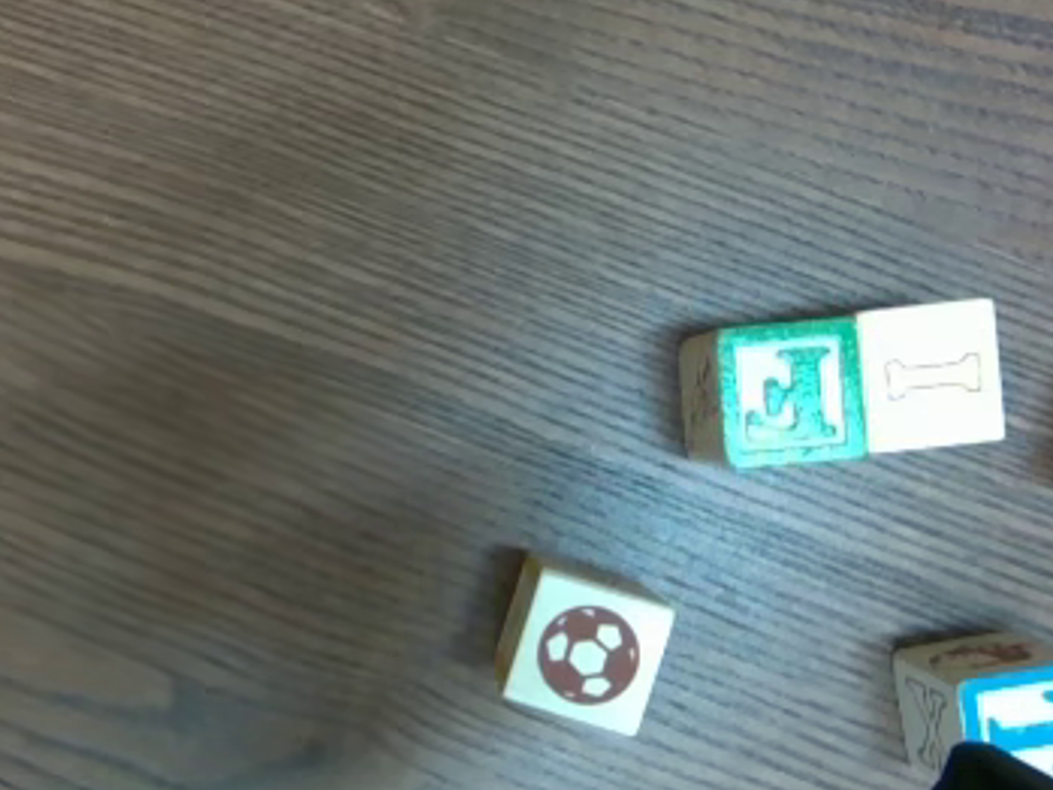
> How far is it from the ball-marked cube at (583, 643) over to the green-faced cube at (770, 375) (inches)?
2.8
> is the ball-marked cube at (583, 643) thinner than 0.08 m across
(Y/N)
Y.
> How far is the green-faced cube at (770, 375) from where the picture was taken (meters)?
0.209
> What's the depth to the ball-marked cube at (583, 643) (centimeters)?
21.1
